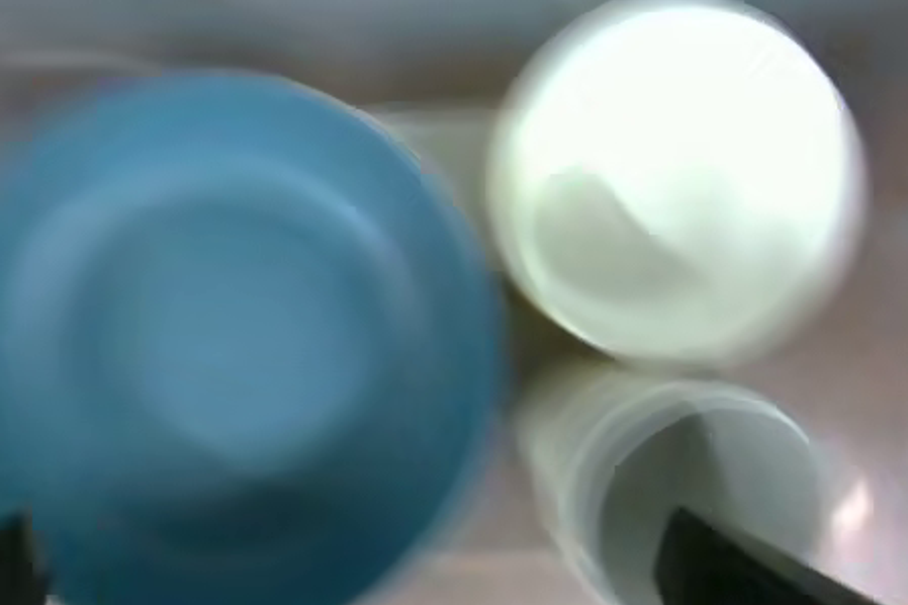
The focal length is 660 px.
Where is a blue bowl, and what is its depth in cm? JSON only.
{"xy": [217, 355], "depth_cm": 28.1}
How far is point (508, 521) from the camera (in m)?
0.320
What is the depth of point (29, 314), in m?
0.254
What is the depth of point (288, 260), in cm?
27.7
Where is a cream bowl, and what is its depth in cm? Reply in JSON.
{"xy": [678, 173], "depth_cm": 26.9}
